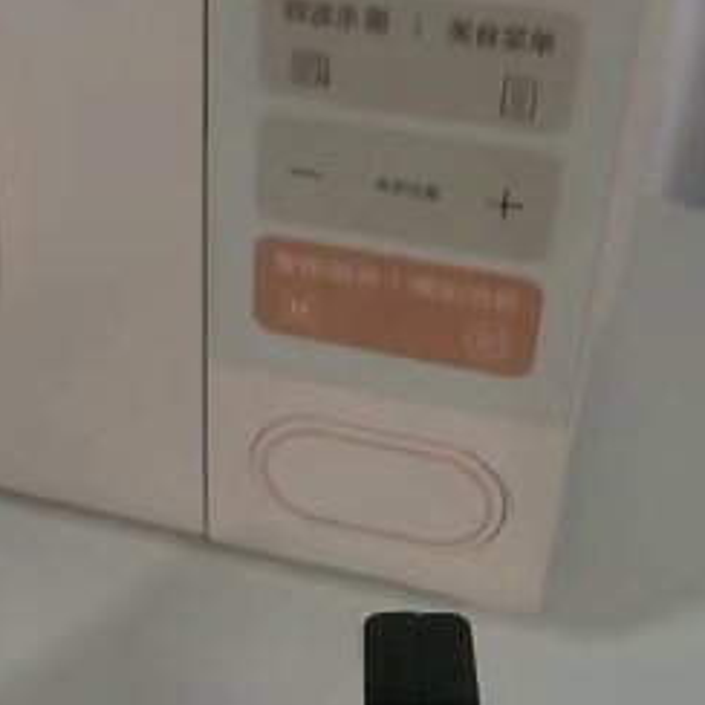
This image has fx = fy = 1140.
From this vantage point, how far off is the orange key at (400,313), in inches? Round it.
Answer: 9 in.
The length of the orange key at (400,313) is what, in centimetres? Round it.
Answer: 6 cm.
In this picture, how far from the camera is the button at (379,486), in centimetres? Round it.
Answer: 25 cm.
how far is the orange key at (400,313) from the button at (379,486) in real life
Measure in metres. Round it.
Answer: 0.04 m.
